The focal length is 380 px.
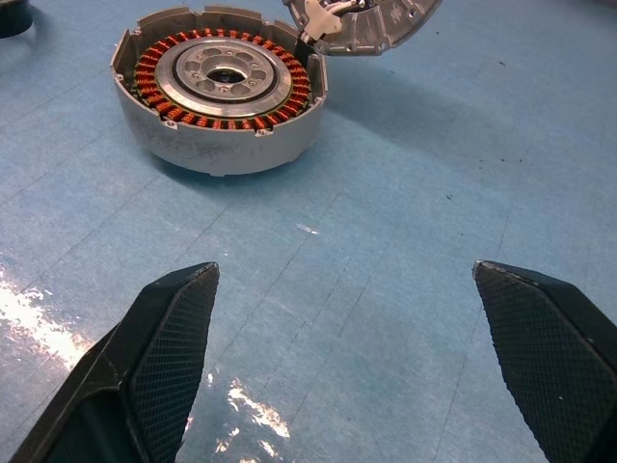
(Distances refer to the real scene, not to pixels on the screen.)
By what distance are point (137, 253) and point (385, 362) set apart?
0.357 ft

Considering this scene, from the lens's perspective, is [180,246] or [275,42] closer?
[180,246]

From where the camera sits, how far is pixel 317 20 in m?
0.187

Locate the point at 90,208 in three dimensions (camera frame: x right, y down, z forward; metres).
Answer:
(-0.093, -0.009, 0.163)

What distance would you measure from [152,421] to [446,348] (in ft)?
0.409

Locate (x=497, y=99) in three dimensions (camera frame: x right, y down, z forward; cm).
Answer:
(13.9, -9.4, 27.4)

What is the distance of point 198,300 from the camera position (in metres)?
0.087

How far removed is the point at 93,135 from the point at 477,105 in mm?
242

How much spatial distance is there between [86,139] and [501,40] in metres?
0.348

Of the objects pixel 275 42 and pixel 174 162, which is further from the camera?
pixel 275 42

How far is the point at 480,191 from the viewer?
0.695 ft

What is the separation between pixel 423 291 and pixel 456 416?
0.167 feet

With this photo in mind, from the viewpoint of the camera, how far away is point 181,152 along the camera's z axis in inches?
6.49

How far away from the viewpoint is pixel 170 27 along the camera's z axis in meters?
0.195

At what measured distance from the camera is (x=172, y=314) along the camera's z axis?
2.82 inches

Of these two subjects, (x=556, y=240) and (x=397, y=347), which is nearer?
(x=397, y=347)

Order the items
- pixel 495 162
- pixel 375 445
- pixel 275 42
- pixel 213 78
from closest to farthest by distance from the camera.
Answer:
1. pixel 375 445
2. pixel 213 78
3. pixel 275 42
4. pixel 495 162

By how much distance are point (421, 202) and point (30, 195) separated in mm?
183

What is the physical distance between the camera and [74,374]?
0.060 meters

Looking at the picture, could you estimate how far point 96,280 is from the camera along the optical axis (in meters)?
0.146

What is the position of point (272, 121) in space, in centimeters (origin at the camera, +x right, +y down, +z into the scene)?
(-1.5, -5.0, 17.4)

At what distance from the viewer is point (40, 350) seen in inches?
5.06

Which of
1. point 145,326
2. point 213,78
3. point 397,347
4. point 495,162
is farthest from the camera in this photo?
point 495,162
